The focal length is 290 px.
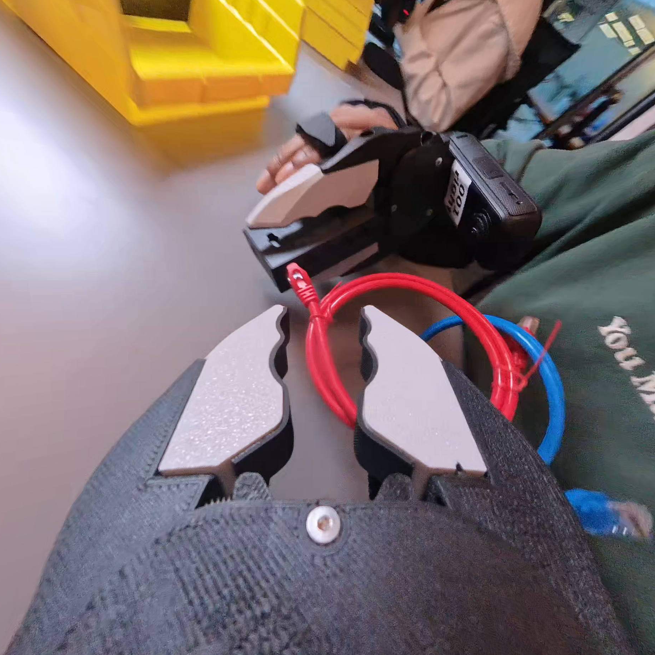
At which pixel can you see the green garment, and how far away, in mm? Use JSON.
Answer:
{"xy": [593, 283], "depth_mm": 265}

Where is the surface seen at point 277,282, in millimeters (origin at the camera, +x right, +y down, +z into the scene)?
(-33, -30, 191)

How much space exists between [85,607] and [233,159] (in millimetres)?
341

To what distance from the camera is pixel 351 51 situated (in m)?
0.628

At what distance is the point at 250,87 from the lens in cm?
29.9

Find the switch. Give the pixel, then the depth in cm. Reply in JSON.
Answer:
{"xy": [309, 253], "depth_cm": 18.9}

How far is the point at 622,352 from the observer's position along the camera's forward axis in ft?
0.730

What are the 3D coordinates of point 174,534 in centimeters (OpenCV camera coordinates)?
(-2.6, 3.5, 4.8)

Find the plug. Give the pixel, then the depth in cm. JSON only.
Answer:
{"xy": [299, 283], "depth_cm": 18.0}

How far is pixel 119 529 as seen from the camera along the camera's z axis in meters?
0.052

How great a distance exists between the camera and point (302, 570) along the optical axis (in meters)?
0.044

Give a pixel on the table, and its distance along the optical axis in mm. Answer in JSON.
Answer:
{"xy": [76, 283], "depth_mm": 178}

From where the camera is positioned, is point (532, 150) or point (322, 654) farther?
point (532, 150)

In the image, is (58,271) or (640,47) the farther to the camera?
(640,47)

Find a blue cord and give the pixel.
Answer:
[549, 386]

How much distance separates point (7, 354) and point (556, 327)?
39.1 cm

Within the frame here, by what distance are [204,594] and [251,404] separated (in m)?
0.040

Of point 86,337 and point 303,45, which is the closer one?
point 86,337

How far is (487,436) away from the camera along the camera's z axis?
7.0cm

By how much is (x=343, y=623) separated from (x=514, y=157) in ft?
1.592

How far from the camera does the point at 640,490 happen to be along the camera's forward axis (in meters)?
0.188

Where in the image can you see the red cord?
(325, 372)

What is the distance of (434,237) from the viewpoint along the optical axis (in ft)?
1.262
